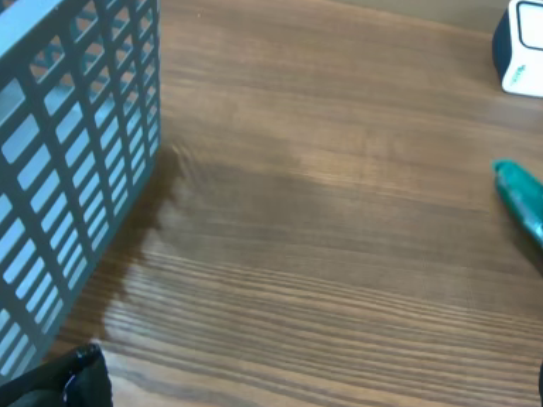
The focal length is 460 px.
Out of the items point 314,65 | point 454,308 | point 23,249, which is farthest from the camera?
point 314,65

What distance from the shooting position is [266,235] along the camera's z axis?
0.468 metres

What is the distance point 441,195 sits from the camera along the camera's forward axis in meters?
0.512

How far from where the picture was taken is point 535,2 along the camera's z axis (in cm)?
61.6

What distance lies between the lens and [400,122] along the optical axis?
0.579m

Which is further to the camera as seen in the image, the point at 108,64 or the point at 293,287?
the point at 293,287

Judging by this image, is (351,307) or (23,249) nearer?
(23,249)

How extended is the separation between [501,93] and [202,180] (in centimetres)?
44.4

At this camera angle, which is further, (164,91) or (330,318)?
(164,91)

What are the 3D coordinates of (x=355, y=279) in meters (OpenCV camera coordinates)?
(0.084, 0.074, 0.444)

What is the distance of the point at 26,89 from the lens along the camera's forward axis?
24.4cm

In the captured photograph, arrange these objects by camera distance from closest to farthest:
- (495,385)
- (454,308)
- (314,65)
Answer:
(495,385)
(454,308)
(314,65)

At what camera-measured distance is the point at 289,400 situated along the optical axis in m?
0.377

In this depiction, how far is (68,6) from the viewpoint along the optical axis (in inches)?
9.94

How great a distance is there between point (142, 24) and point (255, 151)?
0.653 feet

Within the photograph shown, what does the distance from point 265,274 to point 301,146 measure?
6.81 inches

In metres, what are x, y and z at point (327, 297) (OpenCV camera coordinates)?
(0.054, 0.089, 0.432)

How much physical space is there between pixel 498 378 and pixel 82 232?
1.235 ft

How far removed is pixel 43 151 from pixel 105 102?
0.084 meters

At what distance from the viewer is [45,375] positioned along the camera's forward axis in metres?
0.082

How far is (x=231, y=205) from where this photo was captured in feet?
1.597

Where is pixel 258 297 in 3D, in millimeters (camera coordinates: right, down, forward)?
(-11, 87, 429)

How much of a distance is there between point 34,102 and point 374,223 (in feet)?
1.099
